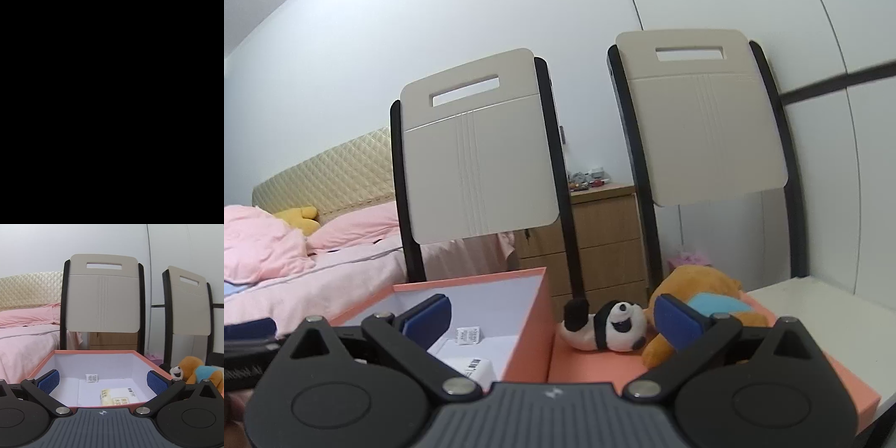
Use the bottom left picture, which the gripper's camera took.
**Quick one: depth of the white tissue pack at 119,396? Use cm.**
About 28.3 centimetres.

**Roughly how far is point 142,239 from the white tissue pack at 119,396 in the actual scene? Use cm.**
About 168.8 centimetres.

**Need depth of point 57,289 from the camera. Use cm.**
About 114.9 centimetres.

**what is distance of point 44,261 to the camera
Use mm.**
About 1138 millimetres.

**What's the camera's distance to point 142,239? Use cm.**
About 130.8 centimetres.

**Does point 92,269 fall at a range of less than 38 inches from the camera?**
Yes.

